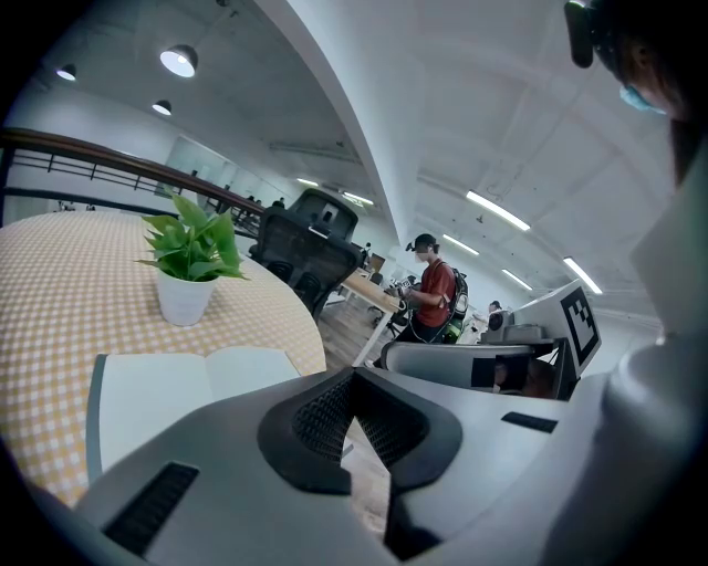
* **distance from camera to the spot at pixel <499, 229> (m):** 3.37
* **the spot at pixel <337, 364> observed depth (m):** 1.50
* **nearest pick (the spot at pixel <311, 273>, the spot at pixel <429, 167>):** spot at pixel <311, 273>
* **the spot at pixel <337, 364> ↔ the spot at pixel <499, 229> distance (m):** 4.87
* **measured distance the spot at pixel <429, 167> to the spot at pixel <429, 364> (m):** 4.18
* **the spot at pixel <429, 364> or the spot at pixel <232, 156> in front:** spot at pixel <429, 364>
* **the spot at pixel <382, 198> camera depth (m):** 2.75
